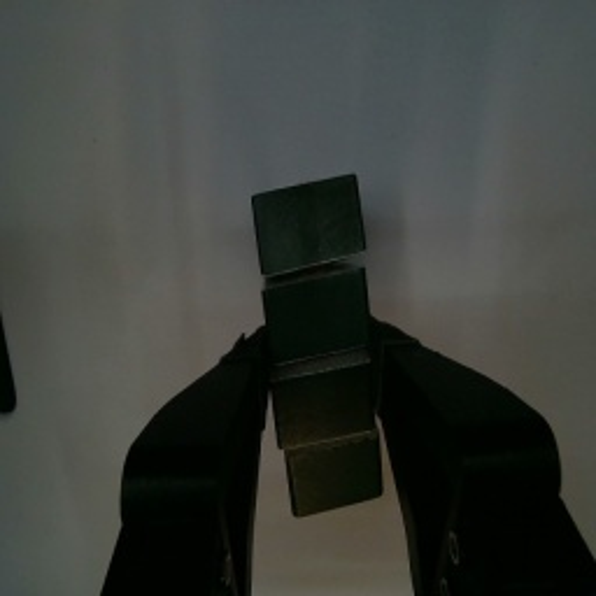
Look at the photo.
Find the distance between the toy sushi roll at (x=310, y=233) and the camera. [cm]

11.9

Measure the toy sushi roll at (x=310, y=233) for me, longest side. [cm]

3.5

